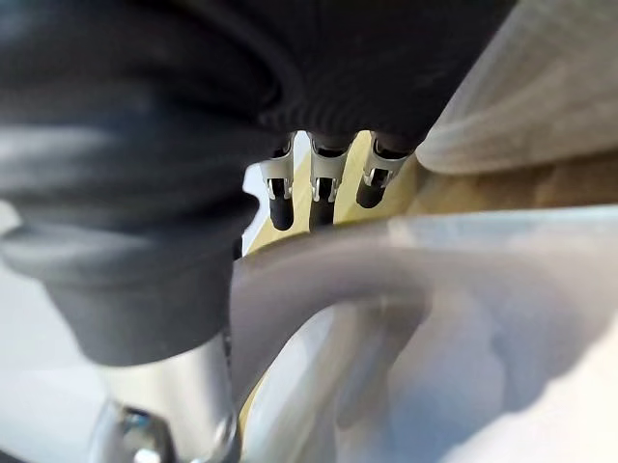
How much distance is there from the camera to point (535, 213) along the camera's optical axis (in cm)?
10.8

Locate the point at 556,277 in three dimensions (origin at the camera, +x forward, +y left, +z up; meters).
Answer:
(0.109, -0.096, -0.013)

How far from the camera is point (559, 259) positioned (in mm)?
107

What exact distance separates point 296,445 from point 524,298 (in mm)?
133

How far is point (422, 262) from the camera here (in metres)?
0.13

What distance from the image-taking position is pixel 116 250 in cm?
4.6

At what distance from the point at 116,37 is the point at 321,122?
0.156ft

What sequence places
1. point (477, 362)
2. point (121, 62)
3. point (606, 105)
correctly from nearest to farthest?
point (121, 62) → point (606, 105) → point (477, 362)

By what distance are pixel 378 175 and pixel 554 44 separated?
0.07 meters

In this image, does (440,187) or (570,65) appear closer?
(570,65)

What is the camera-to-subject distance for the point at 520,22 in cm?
10.4

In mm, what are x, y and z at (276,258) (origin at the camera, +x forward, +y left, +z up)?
(119, 10, -7)

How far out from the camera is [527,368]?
4.66 inches

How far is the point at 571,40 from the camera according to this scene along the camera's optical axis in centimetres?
9.6

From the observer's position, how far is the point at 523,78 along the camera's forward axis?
0.366 ft

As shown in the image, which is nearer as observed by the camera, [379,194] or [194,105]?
[194,105]

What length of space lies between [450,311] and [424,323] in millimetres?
15

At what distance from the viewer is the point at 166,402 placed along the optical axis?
62mm

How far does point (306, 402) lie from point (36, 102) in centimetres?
17.3

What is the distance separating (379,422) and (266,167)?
0.13 metres

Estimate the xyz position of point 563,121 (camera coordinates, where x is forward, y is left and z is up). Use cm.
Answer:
(10.9, -9.9, 4.6)

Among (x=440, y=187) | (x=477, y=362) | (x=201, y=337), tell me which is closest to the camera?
(x=201, y=337)

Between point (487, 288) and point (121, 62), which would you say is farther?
point (487, 288)
